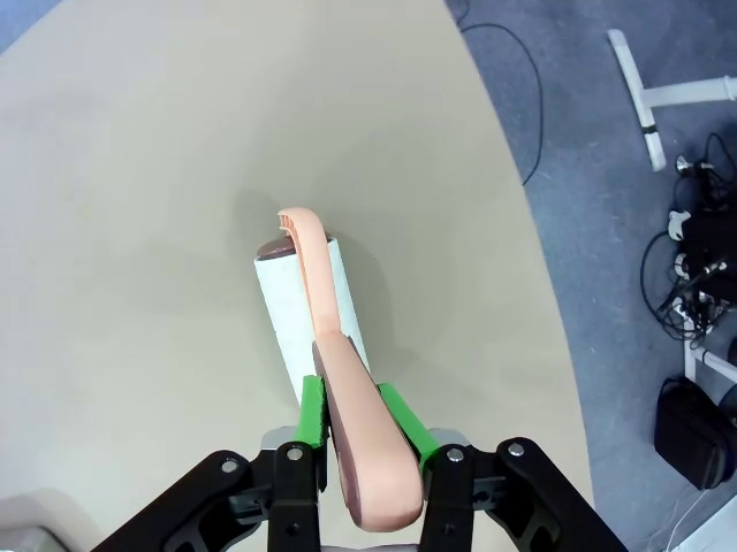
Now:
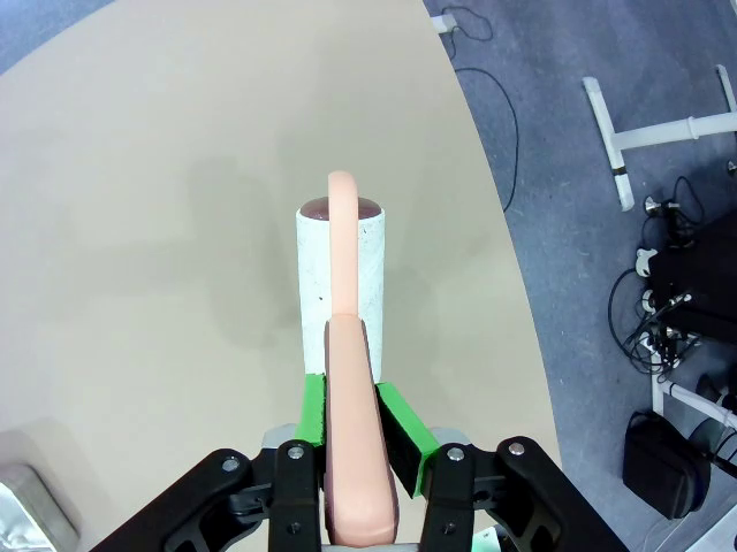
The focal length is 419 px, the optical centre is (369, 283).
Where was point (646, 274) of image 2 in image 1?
[679, 238]
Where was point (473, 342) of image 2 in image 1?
[506, 399]
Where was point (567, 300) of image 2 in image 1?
[598, 267]
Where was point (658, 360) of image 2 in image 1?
[691, 326]
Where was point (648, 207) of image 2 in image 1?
[680, 167]
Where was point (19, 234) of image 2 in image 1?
out of view
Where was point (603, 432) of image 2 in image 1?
[635, 400]
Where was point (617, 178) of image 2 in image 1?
[648, 137]
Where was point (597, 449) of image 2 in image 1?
[628, 416]
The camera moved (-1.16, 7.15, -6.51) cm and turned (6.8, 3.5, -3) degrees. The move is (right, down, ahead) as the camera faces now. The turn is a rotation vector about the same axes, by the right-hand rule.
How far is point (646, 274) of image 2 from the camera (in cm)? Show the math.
Same point in image 1: (679, 238)
Lens distortion: too large to triangulate
Estimated depth ≈ 124.9 cm
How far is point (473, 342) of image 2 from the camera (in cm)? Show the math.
Same point in image 1: (506, 399)
Lens distortion: too large to triangulate
Estimated depth ≈ 33.7 cm
